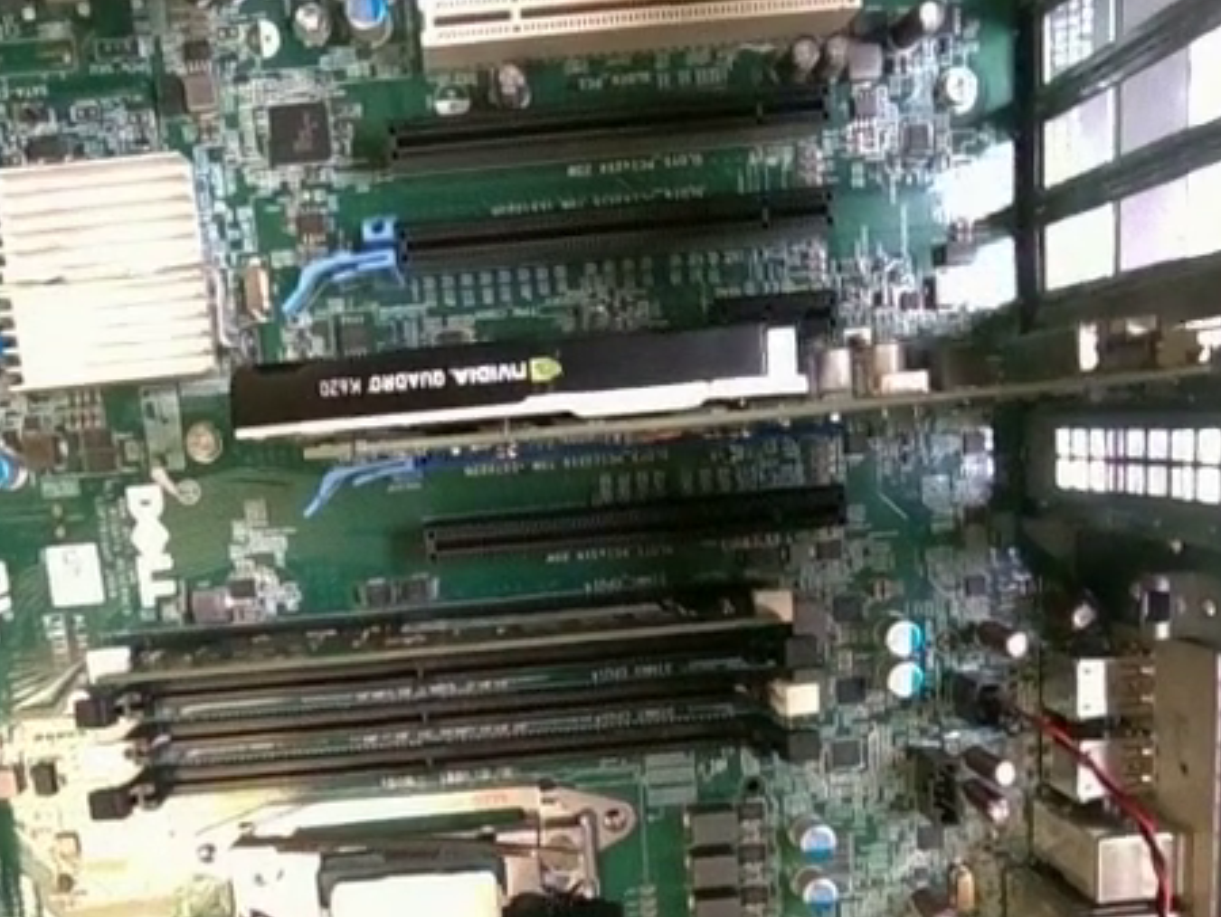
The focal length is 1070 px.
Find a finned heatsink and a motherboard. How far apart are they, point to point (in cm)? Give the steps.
Finned heatsink: pixel (90, 237), depth ≈ 21.5 cm
Motherboard: pixel (267, 657), depth ≈ 22.3 cm
Difference across the image ≈ 9.2 cm
Depth difference = 22.3 - 21.5 = 0.8 cm
Total distance = sqrt(difference across the image^2 + depth difference^2) = sqrt(9.2^2 + 0.8^2) = 9.2 cm
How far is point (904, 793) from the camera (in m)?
0.25
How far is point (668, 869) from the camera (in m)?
0.25
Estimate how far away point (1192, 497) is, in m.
0.18
